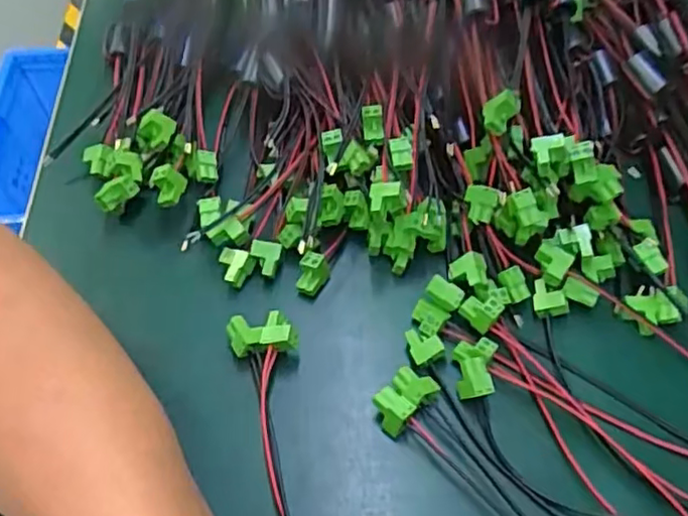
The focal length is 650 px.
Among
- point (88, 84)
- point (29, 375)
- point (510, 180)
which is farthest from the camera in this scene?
point (88, 84)

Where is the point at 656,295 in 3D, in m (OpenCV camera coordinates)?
(0.159, 0.019, 0.325)

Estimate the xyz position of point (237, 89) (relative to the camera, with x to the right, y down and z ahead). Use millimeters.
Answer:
(-65, -103, 401)

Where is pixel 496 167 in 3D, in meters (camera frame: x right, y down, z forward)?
(0.079, -0.047, 0.335)

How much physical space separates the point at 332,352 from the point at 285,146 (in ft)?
0.38

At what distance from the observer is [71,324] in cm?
26.2

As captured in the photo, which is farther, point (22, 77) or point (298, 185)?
point (22, 77)

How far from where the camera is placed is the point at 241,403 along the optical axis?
307mm

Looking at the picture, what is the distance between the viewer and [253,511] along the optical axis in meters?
0.28

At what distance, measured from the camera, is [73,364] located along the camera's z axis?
0.815 feet

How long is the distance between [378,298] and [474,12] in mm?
165

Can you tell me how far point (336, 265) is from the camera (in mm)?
356

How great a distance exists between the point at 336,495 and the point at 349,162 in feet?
0.55

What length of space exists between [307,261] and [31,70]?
1194 millimetres

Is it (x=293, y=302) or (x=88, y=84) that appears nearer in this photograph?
(x=293, y=302)

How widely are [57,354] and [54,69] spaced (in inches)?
48.02

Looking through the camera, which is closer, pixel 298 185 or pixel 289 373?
pixel 289 373

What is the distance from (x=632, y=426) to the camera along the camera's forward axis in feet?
0.99

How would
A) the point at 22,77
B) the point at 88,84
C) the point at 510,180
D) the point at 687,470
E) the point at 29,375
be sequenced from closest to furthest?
1. the point at 29,375
2. the point at 687,470
3. the point at 510,180
4. the point at 88,84
5. the point at 22,77

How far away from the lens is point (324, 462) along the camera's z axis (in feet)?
0.97

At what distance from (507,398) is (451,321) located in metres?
0.05

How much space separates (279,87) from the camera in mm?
377

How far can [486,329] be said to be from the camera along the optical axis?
0.32 meters
